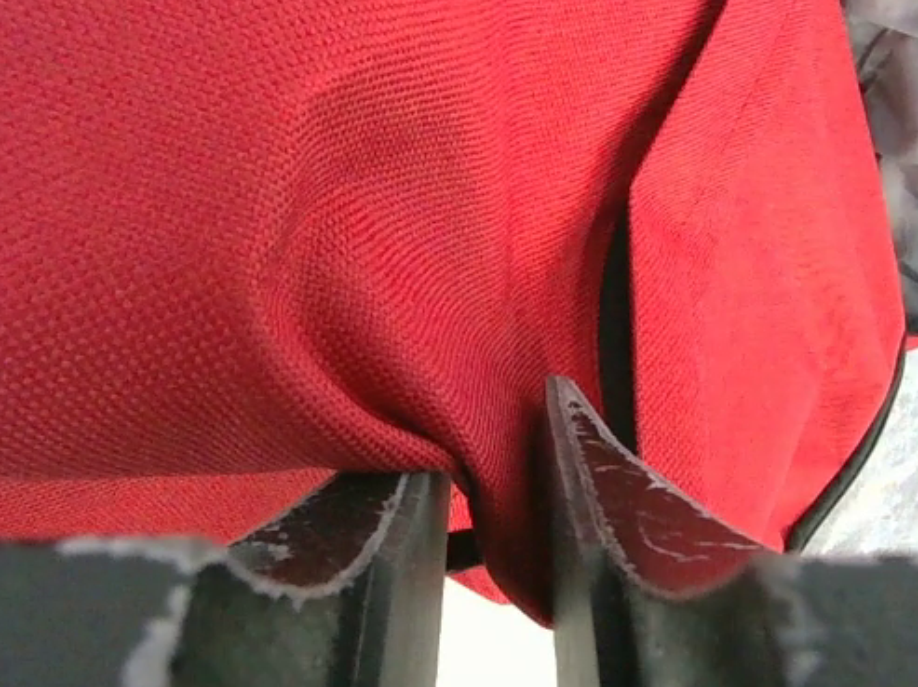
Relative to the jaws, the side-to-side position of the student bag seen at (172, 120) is 3.8 cm left.
